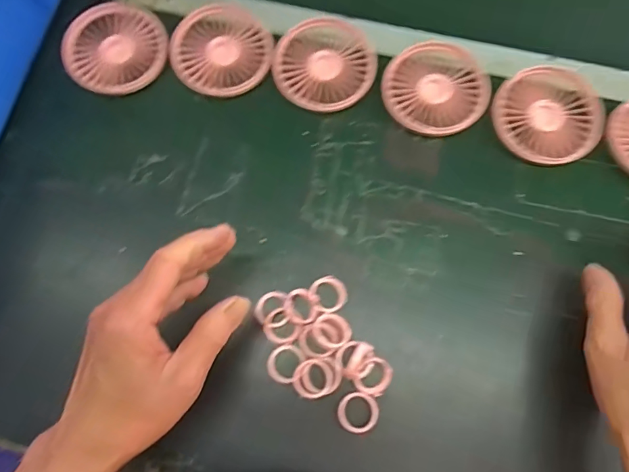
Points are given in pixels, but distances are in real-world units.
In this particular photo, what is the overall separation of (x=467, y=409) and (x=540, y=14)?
2.787 feet

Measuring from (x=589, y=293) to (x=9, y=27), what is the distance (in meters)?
0.504

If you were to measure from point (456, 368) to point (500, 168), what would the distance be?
0.173m

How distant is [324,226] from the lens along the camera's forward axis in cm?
36.1

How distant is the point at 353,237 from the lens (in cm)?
35.9

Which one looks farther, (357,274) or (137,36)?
(137,36)

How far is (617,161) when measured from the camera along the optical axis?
0.365 m

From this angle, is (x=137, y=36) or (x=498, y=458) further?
(x=137, y=36)

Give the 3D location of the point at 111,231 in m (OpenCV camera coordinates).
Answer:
(-0.171, -0.004, 0.363)

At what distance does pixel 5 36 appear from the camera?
1.174 ft

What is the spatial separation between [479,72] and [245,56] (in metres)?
0.213

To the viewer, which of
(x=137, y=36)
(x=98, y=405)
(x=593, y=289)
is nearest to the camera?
(x=98, y=405)

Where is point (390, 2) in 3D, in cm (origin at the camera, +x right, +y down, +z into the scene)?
(15.9, -48.7, 89.7)

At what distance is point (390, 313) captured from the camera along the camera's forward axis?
349mm

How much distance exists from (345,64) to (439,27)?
0.634 m

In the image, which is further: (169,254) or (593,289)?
(593,289)

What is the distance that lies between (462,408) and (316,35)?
0.344m

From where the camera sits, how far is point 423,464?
1.065ft

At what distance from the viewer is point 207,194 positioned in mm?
371

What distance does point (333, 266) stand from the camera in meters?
0.354

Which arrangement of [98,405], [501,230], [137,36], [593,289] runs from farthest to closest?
[137,36] → [501,230] → [593,289] → [98,405]

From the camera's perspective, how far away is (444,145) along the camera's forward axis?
377 millimetres

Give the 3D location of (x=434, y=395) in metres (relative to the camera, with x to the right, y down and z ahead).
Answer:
(0.094, 0.125, 0.337)
